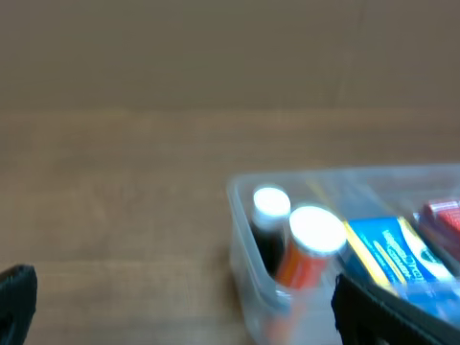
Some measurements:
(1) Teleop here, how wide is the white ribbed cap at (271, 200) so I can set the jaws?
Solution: 0.027 meters
